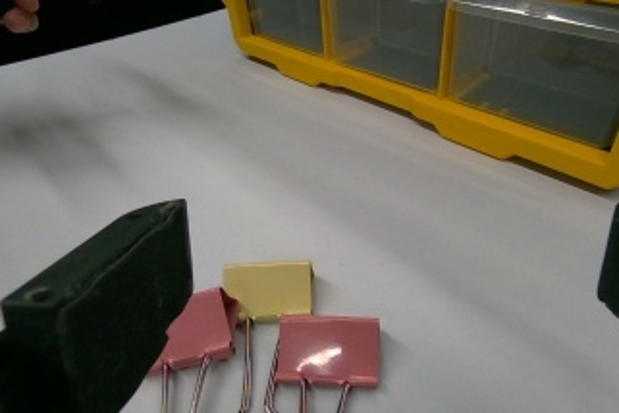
For a two-finger grasp, how wide is the yellow clip?
Answer:
2.6 centimeters
